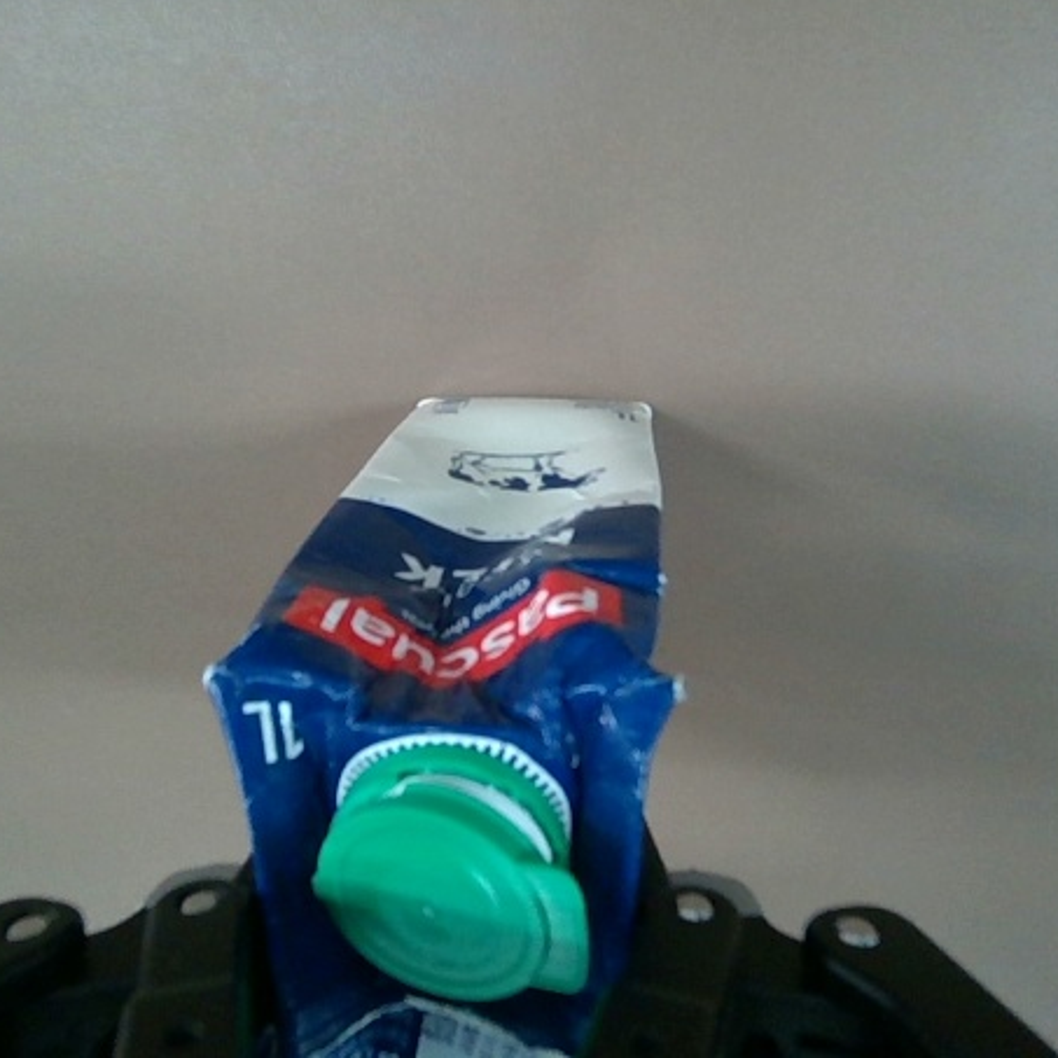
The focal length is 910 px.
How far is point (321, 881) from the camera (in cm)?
10.9
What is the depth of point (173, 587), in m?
0.318
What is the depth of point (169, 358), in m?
0.294
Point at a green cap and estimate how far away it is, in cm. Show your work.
Position in the image: (442, 876)
Edge pixels: (450, 734), (450, 998)
Size in pixels = 998 - 734 = 264 px
Actual size: about 3.3 cm
Distance from the camera = focal length * actual size / size in pixels = 910 * 3.3 / 264 = 11.4 cm
